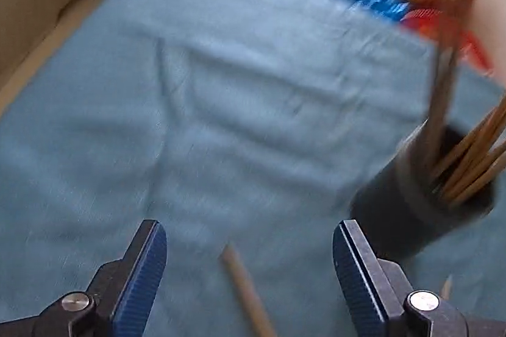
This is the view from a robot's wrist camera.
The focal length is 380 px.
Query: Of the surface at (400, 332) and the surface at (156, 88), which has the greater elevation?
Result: Of the surface at (400, 332) and the surface at (156, 88), the surface at (400, 332) is higher.
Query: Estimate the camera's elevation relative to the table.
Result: The lens's height over the table is 9.8 in.
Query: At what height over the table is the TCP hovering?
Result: The fingertips are 5.1 in off the table.
